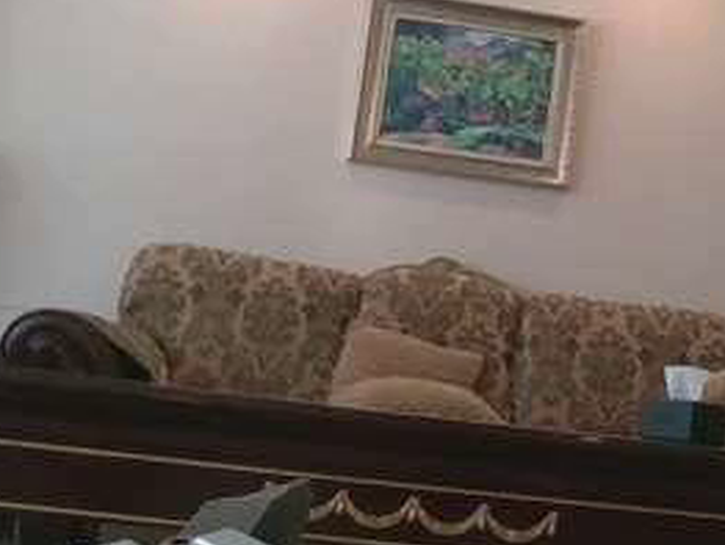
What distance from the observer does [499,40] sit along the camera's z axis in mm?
4003

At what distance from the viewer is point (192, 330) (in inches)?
140.95

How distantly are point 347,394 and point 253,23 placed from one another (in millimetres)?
1663

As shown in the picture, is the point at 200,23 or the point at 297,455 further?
the point at 200,23

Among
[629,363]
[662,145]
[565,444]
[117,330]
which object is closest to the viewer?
[565,444]

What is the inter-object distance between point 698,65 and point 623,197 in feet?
1.980

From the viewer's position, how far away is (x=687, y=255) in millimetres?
3892

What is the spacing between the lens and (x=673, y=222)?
12.828 ft

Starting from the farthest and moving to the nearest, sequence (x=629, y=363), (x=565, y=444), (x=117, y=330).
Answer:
(x=629, y=363) > (x=117, y=330) > (x=565, y=444)

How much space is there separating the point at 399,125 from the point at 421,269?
591mm

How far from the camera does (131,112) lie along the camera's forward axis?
4.023 m

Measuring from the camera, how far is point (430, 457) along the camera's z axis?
1693 millimetres

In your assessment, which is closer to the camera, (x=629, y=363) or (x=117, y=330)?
(x=117, y=330)

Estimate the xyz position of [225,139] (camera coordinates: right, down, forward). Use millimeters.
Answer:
(-481, -480, 4003)

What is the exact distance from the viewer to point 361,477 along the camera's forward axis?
1706 millimetres

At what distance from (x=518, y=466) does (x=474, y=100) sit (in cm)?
249.0

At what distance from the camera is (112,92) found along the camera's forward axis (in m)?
4.034

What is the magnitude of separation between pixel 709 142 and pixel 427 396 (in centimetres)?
172.7

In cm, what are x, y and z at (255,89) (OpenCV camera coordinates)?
(-37.6, -66.6, 402.2)

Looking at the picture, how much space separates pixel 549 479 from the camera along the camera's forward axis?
1688 millimetres

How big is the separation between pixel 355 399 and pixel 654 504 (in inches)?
52.97

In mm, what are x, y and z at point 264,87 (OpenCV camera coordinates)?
(-347, -677, 4024)

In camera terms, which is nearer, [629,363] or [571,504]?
[571,504]
